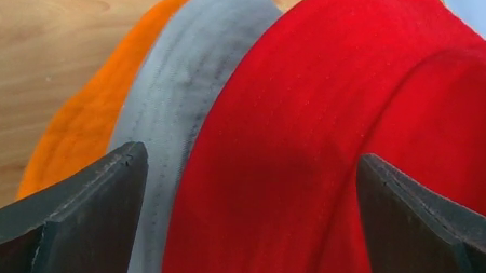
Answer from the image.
- Which is nearer the left edge of the frame, the orange hat at (99, 107) or the grey hat at (192, 74)?
- The orange hat
- If the grey hat at (192, 74) were moved halfway toward the orange hat at (99, 107), would it then be left of the orange hat at (99, 107) in the camera's view?
- No
